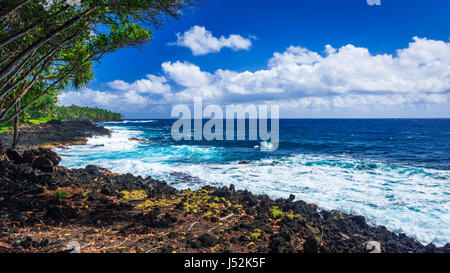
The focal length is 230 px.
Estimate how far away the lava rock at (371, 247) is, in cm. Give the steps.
Edge pixels: (364, 246), (381, 246)
Actual span ≈ 32.2 cm
Span in pixels = 381 - 364 = 17 px
Distance from the camera = focal length · actual span / span in pixels = 230 · 32.2 / 17 = 435.6 cm
